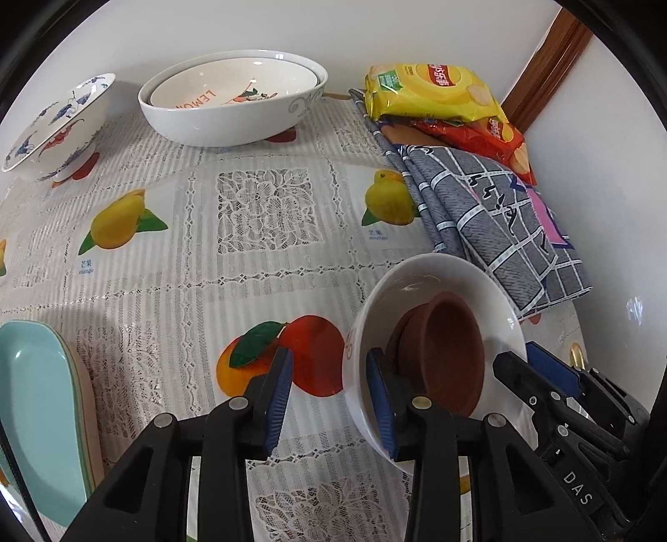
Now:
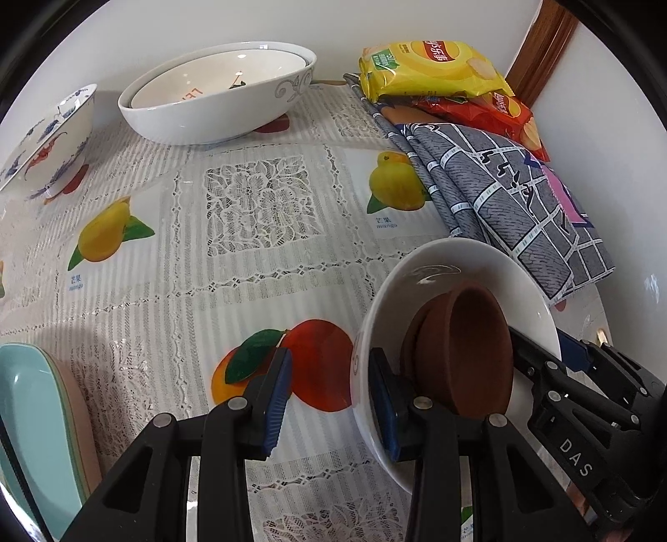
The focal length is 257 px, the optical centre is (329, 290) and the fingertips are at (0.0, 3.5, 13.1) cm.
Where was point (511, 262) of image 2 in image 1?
[486, 277]
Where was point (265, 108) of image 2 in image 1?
[277, 121]
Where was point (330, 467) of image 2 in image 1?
[319, 448]
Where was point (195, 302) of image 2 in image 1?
[205, 293]
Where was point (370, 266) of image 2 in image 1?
[361, 272]
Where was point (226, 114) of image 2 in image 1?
[241, 123]
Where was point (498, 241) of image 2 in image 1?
[476, 257]
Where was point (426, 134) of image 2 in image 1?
[420, 157]
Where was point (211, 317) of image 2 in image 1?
[219, 308]
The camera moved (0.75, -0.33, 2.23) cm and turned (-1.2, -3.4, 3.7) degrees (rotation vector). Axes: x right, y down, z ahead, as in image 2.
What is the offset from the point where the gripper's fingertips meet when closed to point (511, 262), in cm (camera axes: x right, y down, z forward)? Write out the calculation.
Match in image 1: (486, 277)
Lens distortion: too large to triangulate
Estimated depth ≈ 11.1 cm
Right of the camera ≈ 9.7 cm
Down from the camera ≈ -1.5 cm
Offset = (right, down, depth) - fingertips = (9.7, -1.5, 11.1) - (0.0, 3.5, 13.1) = (9.7, -5.0, -2.0) cm
Is that point where the fingertips would close? no
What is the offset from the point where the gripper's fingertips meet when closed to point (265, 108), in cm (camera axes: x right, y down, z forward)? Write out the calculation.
Match in image 1: (277, 121)
Lens distortion: too large to triangulate
Estimated depth ≈ 15.9 cm
Right of the camera ≈ -5.0 cm
Down from the camera ≈ -14.2 cm
Offset = (right, down, depth) - fingertips = (-5.0, -14.2, 15.9) - (0.0, 3.5, 13.1) = (-5.0, -17.7, 2.8) cm
Is that point where the fingertips would close? no
